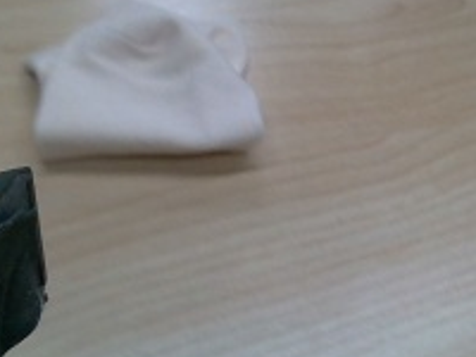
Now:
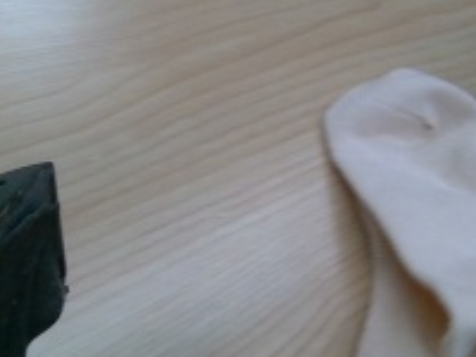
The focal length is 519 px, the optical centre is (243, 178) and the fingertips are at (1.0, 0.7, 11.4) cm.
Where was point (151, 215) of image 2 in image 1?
[461, 258]
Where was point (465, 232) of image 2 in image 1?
out of view
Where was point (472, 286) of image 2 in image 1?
out of view
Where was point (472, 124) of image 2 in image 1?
out of view
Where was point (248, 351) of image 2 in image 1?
out of view
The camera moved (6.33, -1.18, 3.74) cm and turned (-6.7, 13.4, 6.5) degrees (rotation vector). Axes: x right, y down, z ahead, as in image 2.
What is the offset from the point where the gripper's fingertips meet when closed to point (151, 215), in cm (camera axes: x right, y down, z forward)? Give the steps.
Match in image 1: (461, 258)
Lens distortion: small
Corrected for the turn = (461, 258) rotated by (6.7, -13.4, -6.5) degrees = (331, 177)
Disparity in x = 331 - 151 = 180 px
Pixels from centre = 331 - 243 = 88 px
Depth = (focal length · move right - pixels from centre · move ahead) / disparity = (519 · 6.33 - 88 · 3.74) / 180 = (3285.27 - 329.12) / 180 = 2956.15 / 180 = 16.4 cm
Right of the camera = (x - centre x) · depth / focal length = (151 - 243) · 16.4 / 519 = -2.9 cm
Down from the camera = (y - centre y) · depth / focal length = (215 - 178) · 16.4 / 519 = 1.2 cm
From the fingertips = (right, down, depth) - fingertips = (-2.9, 1.2, 16.4) - (1.0, 0.7, 11.4) = (-3.9, 0.5, 5.0) cm
Between the fingers? no
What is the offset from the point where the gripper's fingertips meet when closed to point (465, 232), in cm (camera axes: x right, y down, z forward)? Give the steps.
Match in image 1: out of view, so can't triangulate
Depth ≈ 17.4 cm
Right of the camera = (x - centre x) · depth / focal length = (465 - 243) · 17.4 / 519 = 7.4 cm
Down from the camera = (y - centre y) · depth / focal length = (232 - 178) · 17.4 / 519 = 1.8 cm
From the fingertips = (right, down, depth) - fingertips = (7.4, 1.8, 17.4) - (1.0, 0.7, 11.4) = (6.4, 1.1, 6.0) cm
Between the fingers? no
